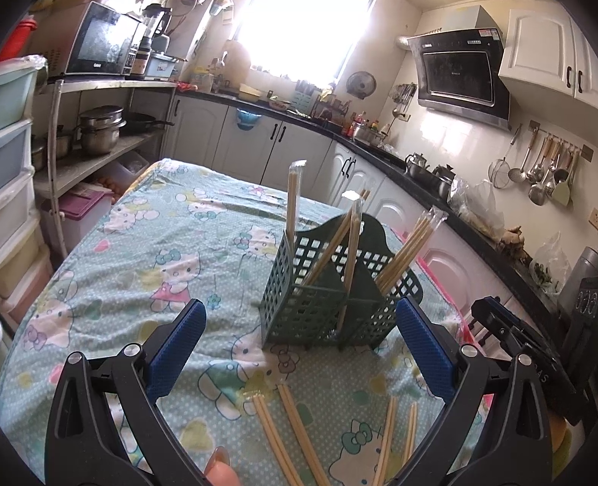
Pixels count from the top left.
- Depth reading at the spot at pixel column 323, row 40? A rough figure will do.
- 5 feet.
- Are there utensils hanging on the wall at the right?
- Yes, several are hanging there.
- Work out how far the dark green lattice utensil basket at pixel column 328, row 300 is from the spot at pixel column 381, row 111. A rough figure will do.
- 8 feet.
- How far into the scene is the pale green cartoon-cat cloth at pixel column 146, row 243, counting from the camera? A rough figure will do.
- 1 foot.
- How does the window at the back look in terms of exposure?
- It is overexposed, appearing as a bright white glare.
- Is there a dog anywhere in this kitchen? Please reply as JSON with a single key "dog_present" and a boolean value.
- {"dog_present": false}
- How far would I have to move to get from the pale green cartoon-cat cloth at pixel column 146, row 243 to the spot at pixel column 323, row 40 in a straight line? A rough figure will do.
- 8 feet.
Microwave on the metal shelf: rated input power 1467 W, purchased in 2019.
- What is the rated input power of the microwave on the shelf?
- 1467 W
